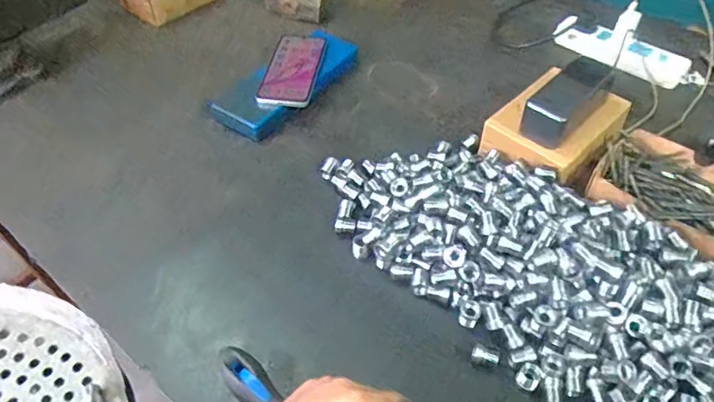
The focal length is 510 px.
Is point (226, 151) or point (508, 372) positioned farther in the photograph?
point (226, 151)

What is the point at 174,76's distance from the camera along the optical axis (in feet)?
3.271

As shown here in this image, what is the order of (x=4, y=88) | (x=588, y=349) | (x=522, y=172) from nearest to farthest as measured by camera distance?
(x=588, y=349)
(x=522, y=172)
(x=4, y=88)

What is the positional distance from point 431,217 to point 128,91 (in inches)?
30.67

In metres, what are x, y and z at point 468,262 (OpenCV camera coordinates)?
(0.115, 0.063, 0.527)

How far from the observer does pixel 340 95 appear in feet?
2.517

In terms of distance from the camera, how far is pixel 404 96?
77.1cm

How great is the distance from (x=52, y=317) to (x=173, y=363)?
0.180 m

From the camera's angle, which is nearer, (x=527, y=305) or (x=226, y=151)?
(x=527, y=305)

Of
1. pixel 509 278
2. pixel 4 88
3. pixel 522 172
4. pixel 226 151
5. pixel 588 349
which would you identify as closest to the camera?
pixel 588 349

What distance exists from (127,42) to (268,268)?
2.310ft

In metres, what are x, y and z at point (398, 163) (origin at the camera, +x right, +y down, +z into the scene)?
(0.051, -0.045, 0.628)

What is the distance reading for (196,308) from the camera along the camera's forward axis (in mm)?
550

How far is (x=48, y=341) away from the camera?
0.572 metres

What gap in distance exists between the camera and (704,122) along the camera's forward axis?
70.9cm

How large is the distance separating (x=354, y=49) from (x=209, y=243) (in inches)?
15.82

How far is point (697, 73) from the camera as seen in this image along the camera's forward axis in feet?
2.551

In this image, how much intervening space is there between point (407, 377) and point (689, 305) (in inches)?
10.87

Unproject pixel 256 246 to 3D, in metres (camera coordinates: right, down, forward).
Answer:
(-0.119, 0.054, 0.606)

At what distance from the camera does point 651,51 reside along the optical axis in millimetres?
790

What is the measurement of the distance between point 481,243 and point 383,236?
0.106 m

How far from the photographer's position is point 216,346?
0.521 meters
